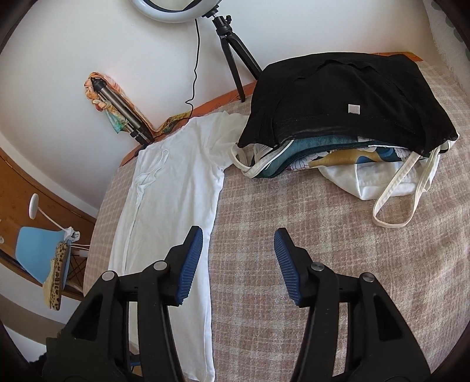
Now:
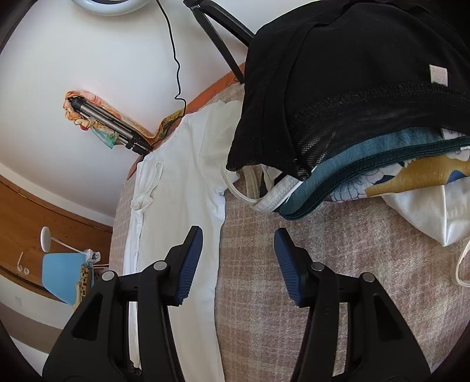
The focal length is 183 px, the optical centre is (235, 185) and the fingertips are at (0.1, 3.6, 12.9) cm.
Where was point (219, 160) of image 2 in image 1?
[225, 149]
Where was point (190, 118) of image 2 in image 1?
[199, 120]
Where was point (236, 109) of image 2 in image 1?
[239, 118]
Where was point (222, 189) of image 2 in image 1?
[223, 167]
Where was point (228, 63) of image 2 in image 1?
[237, 85]
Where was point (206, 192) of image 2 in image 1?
[210, 169]
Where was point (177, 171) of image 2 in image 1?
[183, 157]
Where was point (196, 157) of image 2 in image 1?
[203, 148]
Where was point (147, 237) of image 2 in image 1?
[146, 207]
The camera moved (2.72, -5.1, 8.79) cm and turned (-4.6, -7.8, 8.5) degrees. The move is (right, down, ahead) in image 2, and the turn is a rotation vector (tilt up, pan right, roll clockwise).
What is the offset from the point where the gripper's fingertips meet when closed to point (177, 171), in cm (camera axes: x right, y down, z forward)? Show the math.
Same point in image 1: (183, 157)
Lens distortion: small
Corrected for the turn = (183, 157) rotated by (4.6, 7.8, -8.5) degrees = (204, 149)
Shift in x = 204 − 177 = 27 px
Pixels from centre = 204 − 235 = -31 px
Depth = (focal length × move right − pixels from centre × move ahead) / shift = (183 × 2.72 − (-31) × 8.79) / 27 = (497.76 − (-272.49)) / 27 = 770.25 / 27 = 28.5 cm
Right of the camera ≈ -9.5 cm
Down from the camera ≈ -2.3 cm
Offset = (right, down, depth) − fingertips = (-9.5, -2.3, 28.5) − (0.1, 3.6, 12.9) = (-9.6, -5.9, 15.6) cm
Between the fingers? no
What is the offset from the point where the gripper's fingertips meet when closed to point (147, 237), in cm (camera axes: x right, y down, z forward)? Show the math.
Same point in image 1: (146, 207)
Lens distortion: too large to triangulate
Depth by eye ≈ 28.1 cm
Right of the camera ≈ -15.4 cm
Down from the camera ≈ 9.0 cm
Offset = (right, down, depth) − fingertips = (-15.4, 9.0, 28.1) − (0.1, 3.6, 12.9) = (-15.5, 5.4, 15.2) cm
Between the fingers? no
